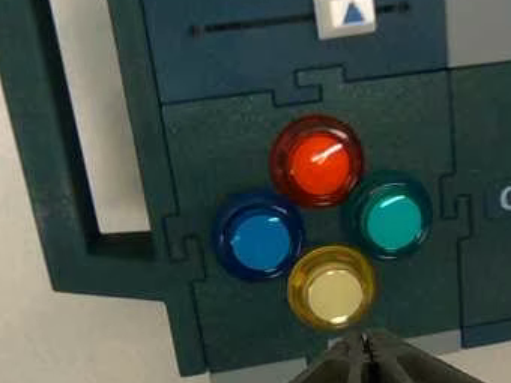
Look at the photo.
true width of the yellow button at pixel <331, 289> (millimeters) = 32
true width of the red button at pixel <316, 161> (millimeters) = 32
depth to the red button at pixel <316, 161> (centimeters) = 21.7
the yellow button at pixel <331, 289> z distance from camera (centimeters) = 23.1
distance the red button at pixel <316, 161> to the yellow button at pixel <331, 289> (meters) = 0.046
